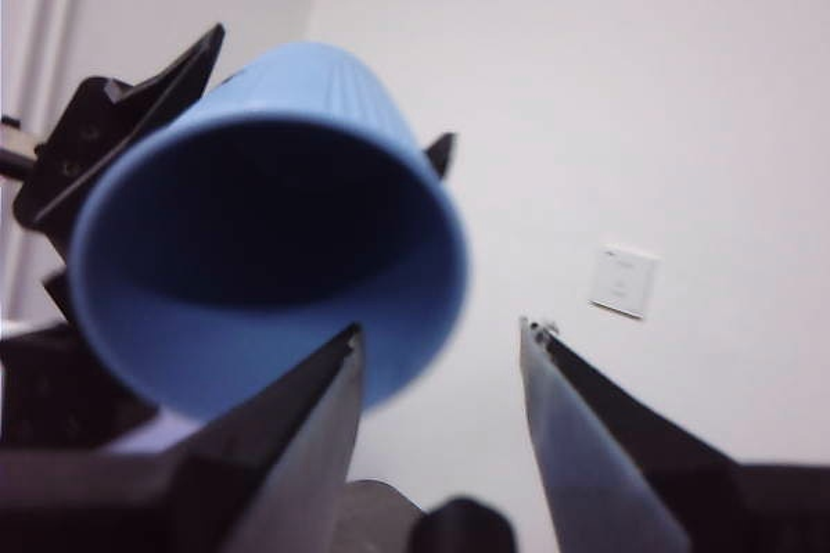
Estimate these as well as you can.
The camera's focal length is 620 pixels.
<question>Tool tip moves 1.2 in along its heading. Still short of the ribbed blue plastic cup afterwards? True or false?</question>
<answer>True</answer>
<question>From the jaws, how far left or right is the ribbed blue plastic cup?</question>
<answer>2.1 in left</answer>
